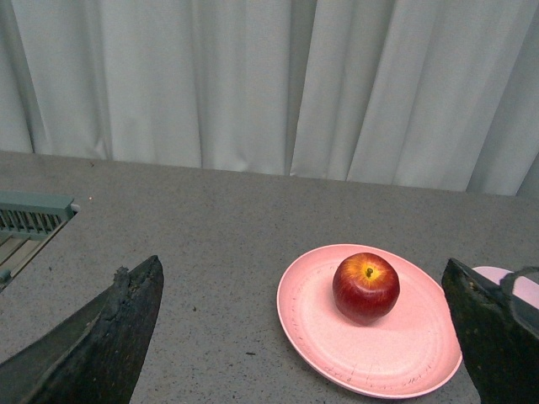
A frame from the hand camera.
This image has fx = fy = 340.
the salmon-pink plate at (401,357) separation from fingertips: 355 mm.
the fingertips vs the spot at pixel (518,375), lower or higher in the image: Higher.
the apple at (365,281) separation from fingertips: 317 mm.
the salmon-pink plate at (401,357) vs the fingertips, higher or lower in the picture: Lower.
